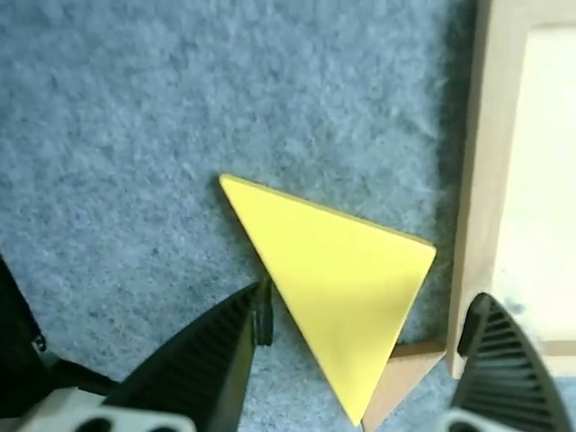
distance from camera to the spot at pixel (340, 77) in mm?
109
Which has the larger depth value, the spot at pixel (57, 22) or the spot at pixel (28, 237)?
spot at pixel (28, 237)
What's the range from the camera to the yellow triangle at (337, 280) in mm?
124
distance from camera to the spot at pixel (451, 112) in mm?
112
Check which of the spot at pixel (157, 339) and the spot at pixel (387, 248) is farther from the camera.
spot at pixel (157, 339)
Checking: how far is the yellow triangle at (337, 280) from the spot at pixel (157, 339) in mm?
72
